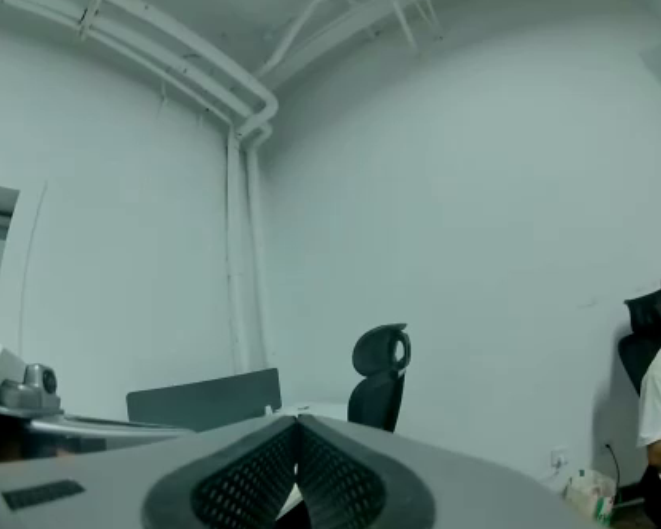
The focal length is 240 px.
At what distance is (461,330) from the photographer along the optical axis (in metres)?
1.081

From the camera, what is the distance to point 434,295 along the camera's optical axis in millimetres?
1175

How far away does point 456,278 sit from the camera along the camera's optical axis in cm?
114.7

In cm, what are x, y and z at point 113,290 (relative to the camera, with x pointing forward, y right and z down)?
(76.4, -89.1, 7.9)

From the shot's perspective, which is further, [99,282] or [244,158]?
[244,158]

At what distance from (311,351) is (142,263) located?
1.034 meters

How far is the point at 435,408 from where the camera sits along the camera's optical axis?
102.8 cm

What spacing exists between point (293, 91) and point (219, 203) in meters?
1.368

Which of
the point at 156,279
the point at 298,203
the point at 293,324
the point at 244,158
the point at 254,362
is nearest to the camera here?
the point at 156,279

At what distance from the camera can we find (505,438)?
849 millimetres

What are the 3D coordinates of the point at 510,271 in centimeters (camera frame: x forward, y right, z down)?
(104.0, 86.2, 0.9)

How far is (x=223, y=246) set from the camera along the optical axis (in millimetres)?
1392

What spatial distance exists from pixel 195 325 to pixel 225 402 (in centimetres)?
40.9

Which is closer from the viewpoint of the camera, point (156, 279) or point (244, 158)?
point (156, 279)

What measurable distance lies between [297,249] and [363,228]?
457 millimetres

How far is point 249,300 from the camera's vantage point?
4.558ft

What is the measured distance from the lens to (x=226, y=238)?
1.434 meters

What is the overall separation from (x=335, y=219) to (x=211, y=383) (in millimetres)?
1154

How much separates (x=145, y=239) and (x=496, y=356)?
5.738 ft

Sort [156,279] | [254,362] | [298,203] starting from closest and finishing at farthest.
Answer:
1. [156,279]
2. [254,362]
3. [298,203]

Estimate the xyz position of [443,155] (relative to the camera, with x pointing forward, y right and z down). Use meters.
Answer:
(1.303, 0.644, -0.627)

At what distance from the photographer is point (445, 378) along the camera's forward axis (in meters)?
1.052
